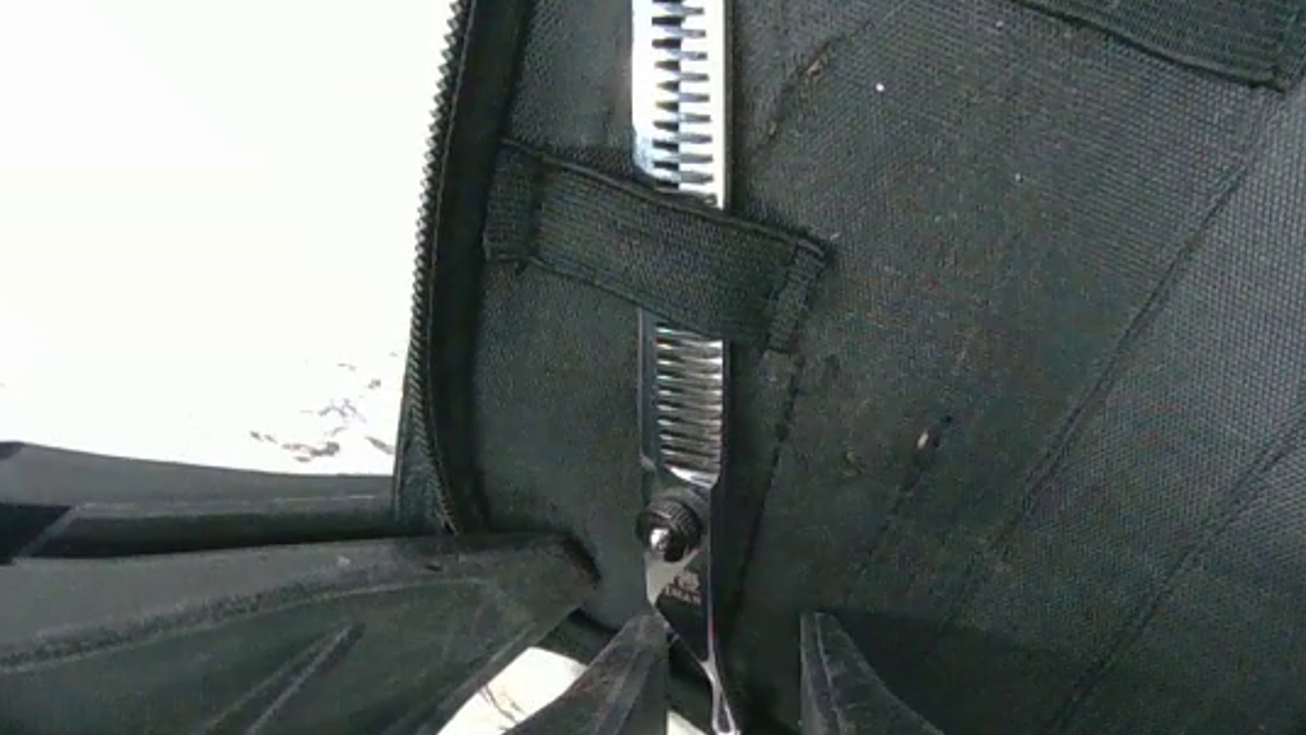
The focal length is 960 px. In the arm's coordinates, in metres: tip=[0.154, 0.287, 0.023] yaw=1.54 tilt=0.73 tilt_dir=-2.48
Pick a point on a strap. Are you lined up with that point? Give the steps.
Strap: pixel (733, 279)
Going straight down, the gripper lands at: (757, 621)
Gap right in the image ≈ 0.004 m
Gap up in the image ≈ 0.055 m
Image right, in the arm's axes = (cos(yaw), sin(yaw)) = (cos(1.54), sin(1.54)) = (0.031, 1.000)
Image up, in the arm's axes = (-sin(yaw), cos(yaw)) = (-1.000, 0.031)
Move = gap right × image right + gap up × image up = 0.004 × (0.031, 1.000) + 0.055 × (-1.000, 0.031) = (-0.055, 0.006) m
New position = tip + move = (0.154, 0.287) + (-0.055, 0.006) = (0.099, 0.293) m
Distance to move = √((-0.055)² + 0.006²) = 0.055 m
Lined up (within 0.02 m)? 0.055 ≥ 0.02, so no
